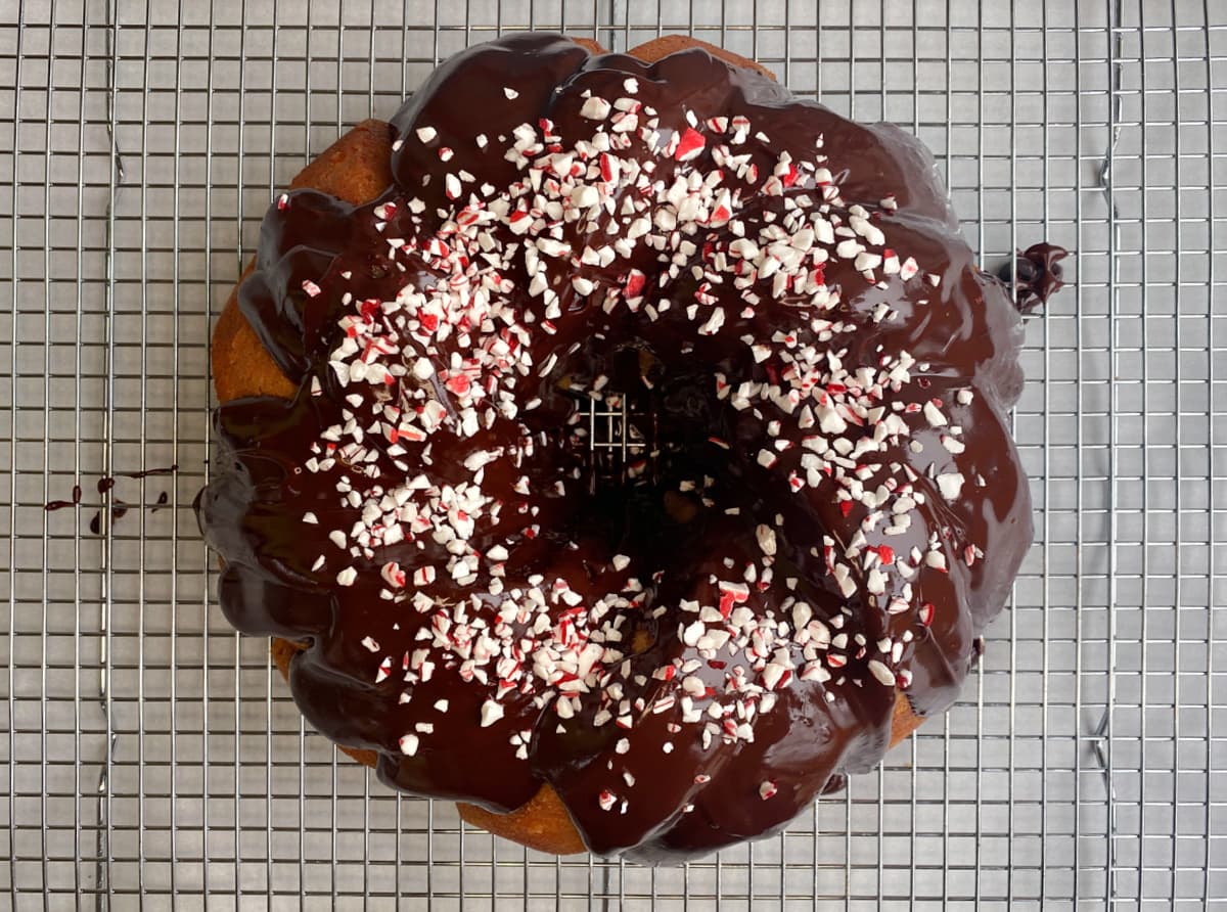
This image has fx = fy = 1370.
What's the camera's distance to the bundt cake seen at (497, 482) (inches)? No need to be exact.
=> About 16in.
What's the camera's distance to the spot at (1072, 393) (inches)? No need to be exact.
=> About 21in.
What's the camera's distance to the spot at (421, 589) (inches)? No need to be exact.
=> About 16in.
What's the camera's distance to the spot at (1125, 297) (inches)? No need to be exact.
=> About 21in.
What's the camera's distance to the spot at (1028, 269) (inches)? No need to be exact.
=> About 20in.
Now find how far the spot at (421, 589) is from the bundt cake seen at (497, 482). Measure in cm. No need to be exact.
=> I'd say 4cm.
